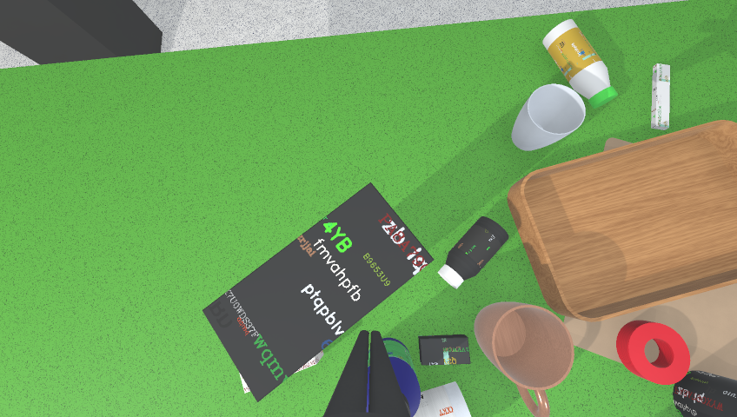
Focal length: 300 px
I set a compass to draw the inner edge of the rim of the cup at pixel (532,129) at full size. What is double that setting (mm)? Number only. 64
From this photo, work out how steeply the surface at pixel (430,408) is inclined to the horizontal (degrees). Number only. 52
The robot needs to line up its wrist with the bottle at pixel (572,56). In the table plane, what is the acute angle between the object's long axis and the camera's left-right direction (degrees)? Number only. 67
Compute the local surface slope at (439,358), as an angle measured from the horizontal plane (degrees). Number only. 0
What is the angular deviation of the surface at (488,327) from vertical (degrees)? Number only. 1
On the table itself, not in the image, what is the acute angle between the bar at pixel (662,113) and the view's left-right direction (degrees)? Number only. 78
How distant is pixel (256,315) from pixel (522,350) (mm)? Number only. 326
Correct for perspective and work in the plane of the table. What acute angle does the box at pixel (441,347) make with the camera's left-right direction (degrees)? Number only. 3
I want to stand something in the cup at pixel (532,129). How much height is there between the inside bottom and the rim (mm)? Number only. 69
